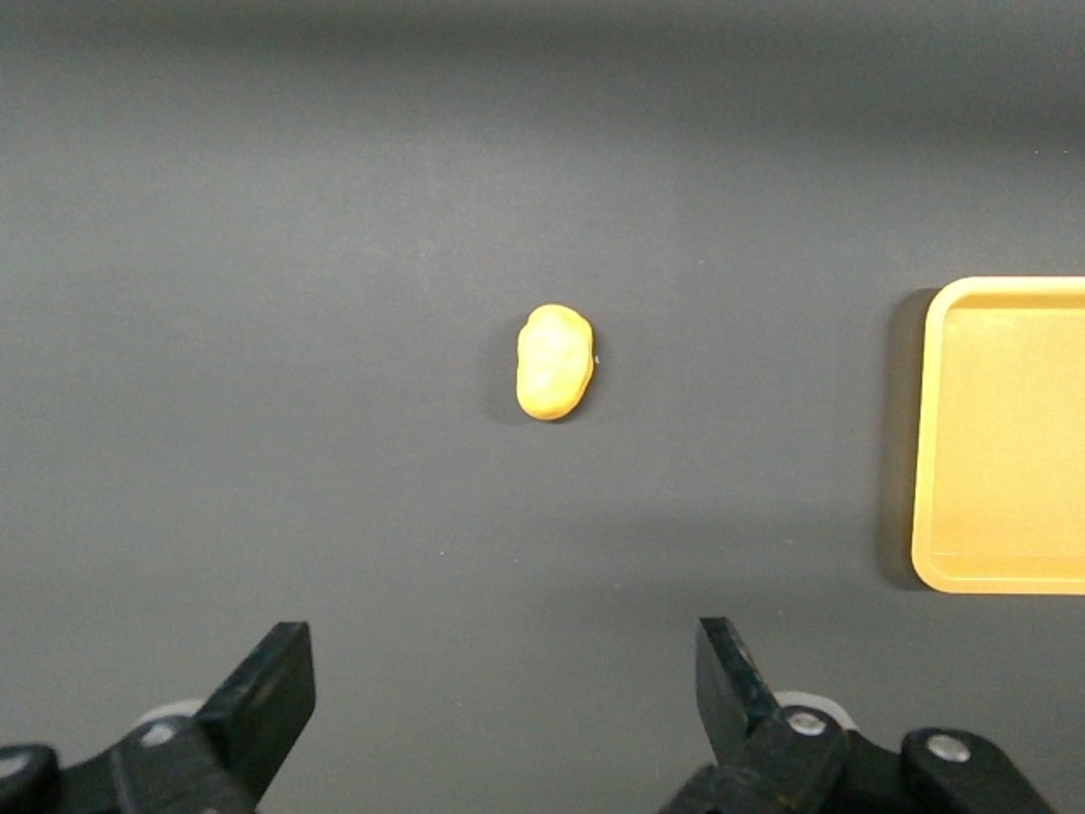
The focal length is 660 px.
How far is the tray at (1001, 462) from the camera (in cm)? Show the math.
Actual size ≈ 26.0 cm
Opposite edges: (998, 278), (998, 592)
Size in the image = 592 - 278 = 314 px
Depth = focal length × actual size / size in the image = 660 × 26.0 / 314 = 54.6 cm
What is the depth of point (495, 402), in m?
0.574
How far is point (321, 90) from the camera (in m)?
0.554
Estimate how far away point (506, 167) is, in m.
0.555
